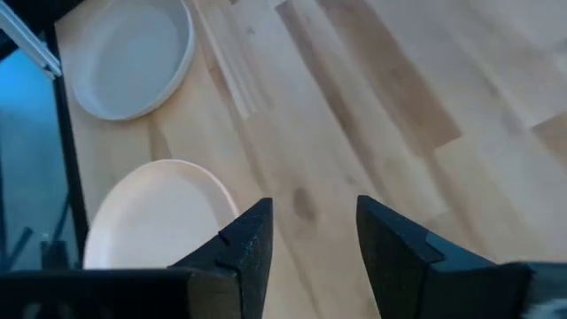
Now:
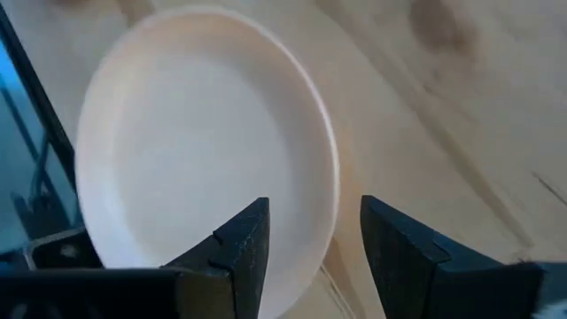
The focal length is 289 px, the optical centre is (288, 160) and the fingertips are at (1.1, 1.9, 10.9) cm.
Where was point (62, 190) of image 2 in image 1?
[70, 244]
